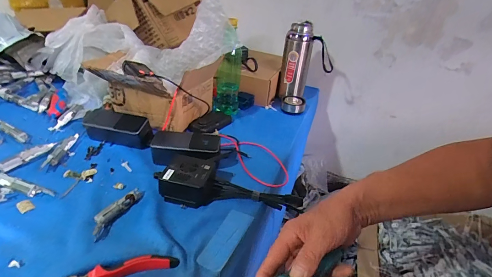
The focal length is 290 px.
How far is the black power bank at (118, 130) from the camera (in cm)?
61.3
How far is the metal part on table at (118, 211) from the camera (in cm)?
46.0
